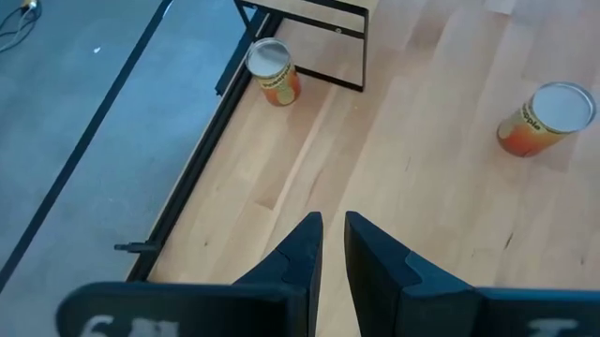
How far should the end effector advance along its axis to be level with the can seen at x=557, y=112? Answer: 27 cm
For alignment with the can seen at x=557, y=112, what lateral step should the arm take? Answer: Right 30 cm
